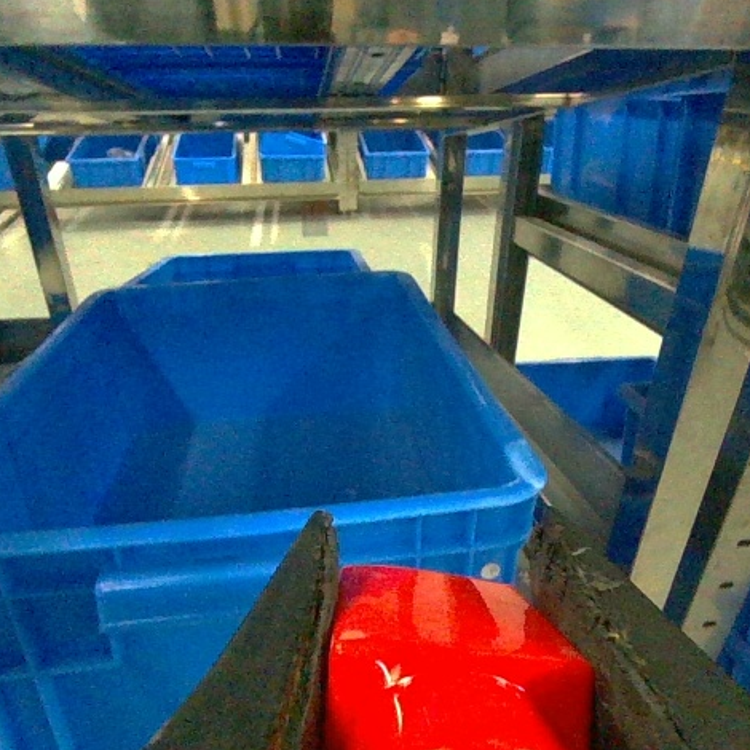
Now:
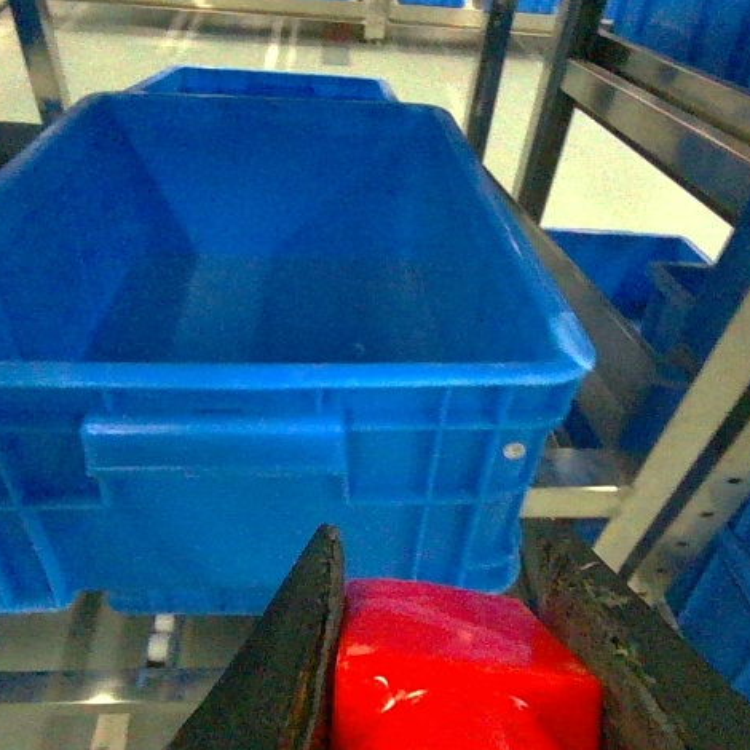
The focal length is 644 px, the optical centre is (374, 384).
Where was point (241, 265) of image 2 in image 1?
[236, 427]
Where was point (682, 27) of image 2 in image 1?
[607, 184]
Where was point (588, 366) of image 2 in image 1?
[539, 485]
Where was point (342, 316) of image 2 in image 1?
[333, 465]
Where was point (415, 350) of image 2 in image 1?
[404, 489]
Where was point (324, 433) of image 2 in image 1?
hidden
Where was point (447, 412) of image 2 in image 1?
[421, 540]
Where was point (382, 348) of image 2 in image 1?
[372, 491]
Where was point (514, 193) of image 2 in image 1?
[485, 334]
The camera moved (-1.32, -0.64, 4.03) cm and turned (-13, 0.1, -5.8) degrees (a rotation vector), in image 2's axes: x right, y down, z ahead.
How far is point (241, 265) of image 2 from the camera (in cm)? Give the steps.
Match in image 1: (236, 427)
Lens distortion: small
Without the rotation = (236, 427) rotated by (13, -0.1, 5.8) degrees = (237, 266)
Parallax in x = 237 − 241 = -4 px, too small to triangulate
Estimated depth ≈ 67.4 cm
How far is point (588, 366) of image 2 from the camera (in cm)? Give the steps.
Match in image 1: (539, 485)
Lens distortion: small
Without the rotation = (539, 485) rotated by (13, -0.1, 5.8) degrees = (532, 354)
Parallax in x = 532 − 588 = -56 px
Pixels from centre = 532 − 374 = 158 px
Depth = (focal length × move right − pixels from centre × move ahead) / parallax = (644 × (-1.32) − 158 × 4.03) / (-56) = (-850.08 − 636.74) / (-56) = -1486.82 / (-56) = 26.6 cm
